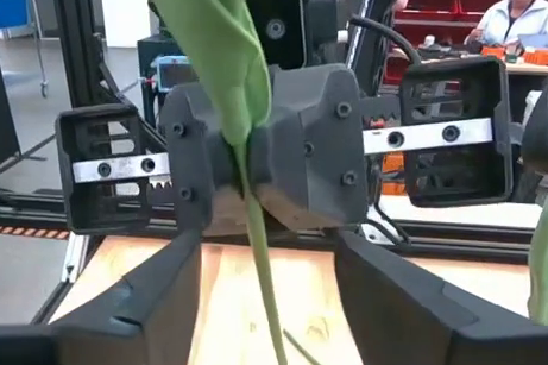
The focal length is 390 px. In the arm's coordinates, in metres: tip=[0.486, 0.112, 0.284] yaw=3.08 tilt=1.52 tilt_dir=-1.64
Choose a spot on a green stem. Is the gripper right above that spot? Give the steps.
Green stem: at (256, 220)
Where the gripper would land: (270, 245)
Gap right in the picture ≈ -0.003 m
Gap up in the picture ≈ 0.006 m
Picture right, in the arm's axes = (cos(yaw), sin(yaw)) = (cos(3.08), sin(3.08)) = (-0.998, 0.062)
Picture up, in the arm's axes = (-sin(yaw), cos(yaw)) = (-0.062, -0.998)
Move = gap right · picture right + gap up · picture up = -0.003 · (-0.998, 0.062) + 0.006 · (-0.062, -0.998) = (0.003, -0.006) m
New position = tip + move = (0.486, 0.112) + (0.003, -0.006) = (0.489, 0.106) m
Length of the move = √(0.003² + (-0.006)²) = 0.007 m
Lined up (within 0.02 m)? 0.007 < 0.02, so yes
